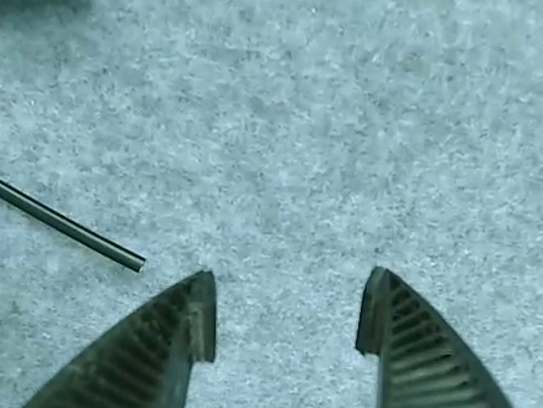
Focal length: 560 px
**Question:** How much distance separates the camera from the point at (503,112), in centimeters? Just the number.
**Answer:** 18.9

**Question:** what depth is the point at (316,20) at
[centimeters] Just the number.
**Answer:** 17.5

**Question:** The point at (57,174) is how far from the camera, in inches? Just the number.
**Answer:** 7.5

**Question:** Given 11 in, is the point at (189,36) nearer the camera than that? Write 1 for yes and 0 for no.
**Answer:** 1

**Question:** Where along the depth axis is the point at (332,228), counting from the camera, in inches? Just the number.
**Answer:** 8.0

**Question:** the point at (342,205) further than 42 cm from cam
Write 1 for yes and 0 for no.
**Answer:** 0

